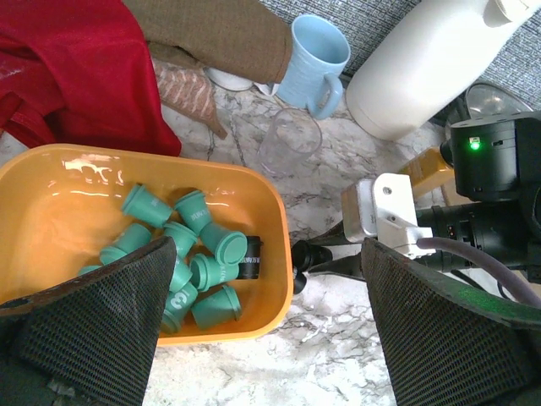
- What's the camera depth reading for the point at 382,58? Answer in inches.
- About 18.3 inches
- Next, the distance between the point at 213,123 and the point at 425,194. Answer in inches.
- About 13.9 inches
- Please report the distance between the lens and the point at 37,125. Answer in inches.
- About 10.9 inches
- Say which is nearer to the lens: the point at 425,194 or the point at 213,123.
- The point at 213,123
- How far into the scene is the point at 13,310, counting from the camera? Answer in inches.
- About 2.6 inches
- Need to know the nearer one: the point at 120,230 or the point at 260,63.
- The point at 120,230
